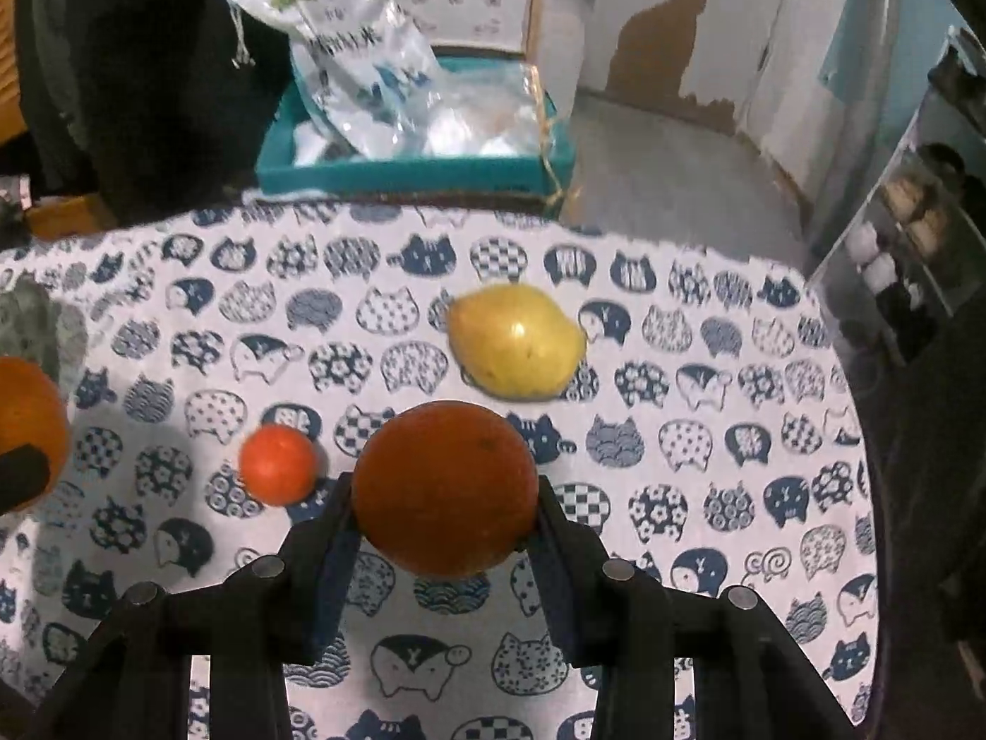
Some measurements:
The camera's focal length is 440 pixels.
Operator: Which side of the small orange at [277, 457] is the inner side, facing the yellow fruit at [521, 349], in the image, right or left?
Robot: Right
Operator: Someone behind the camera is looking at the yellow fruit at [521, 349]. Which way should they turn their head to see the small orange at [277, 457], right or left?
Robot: Left
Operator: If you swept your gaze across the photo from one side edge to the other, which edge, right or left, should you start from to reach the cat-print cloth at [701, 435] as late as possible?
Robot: Left
